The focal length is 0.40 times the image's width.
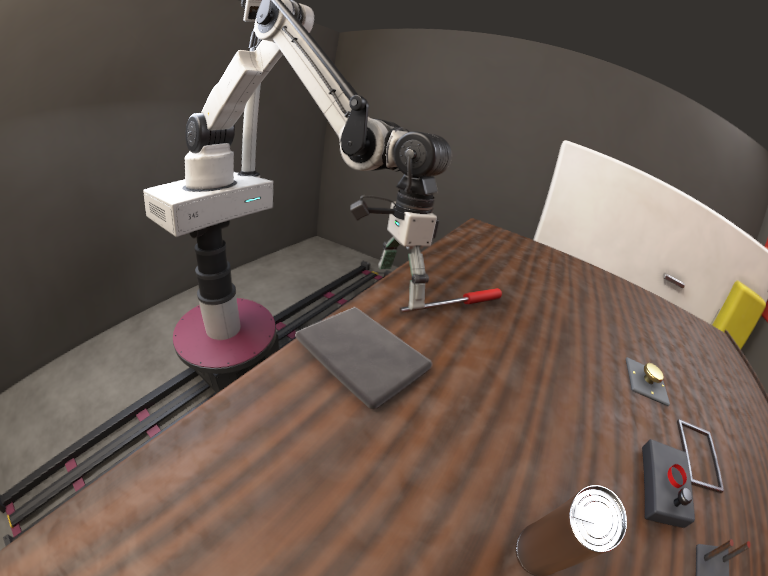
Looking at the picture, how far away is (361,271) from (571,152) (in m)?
1.643

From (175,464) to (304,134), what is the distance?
7.920ft

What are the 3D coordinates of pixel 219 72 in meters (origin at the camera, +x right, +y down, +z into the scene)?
(-0.981, -1.285, 1.306)

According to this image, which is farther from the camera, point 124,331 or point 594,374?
point 124,331

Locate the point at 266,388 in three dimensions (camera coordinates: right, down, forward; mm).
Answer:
(-156, 133, 368)

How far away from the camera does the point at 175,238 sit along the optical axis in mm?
1562

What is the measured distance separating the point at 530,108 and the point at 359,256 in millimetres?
1762

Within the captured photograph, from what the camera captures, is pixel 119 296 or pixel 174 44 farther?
pixel 119 296

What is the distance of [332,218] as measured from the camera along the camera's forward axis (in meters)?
2.660

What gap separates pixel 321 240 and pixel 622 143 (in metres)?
2.533

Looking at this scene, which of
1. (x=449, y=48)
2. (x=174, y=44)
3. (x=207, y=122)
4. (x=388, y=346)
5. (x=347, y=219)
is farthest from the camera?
(x=347, y=219)

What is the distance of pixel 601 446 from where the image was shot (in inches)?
13.00

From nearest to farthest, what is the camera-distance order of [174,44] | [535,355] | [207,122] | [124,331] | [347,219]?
[535,355]
[207,122]
[174,44]
[124,331]
[347,219]

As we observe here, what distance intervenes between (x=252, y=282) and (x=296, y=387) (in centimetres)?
179.8

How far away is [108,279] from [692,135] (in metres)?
3.554

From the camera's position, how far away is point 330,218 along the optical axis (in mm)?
2672

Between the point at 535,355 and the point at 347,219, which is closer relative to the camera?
the point at 535,355

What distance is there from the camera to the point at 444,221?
2140 millimetres

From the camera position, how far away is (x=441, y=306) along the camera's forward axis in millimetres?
607

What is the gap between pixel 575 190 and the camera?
124.3cm

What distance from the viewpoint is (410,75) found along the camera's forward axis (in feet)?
5.915

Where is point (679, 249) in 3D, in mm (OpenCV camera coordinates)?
(1503, -196, 1017)

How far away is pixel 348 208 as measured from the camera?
2.530 meters
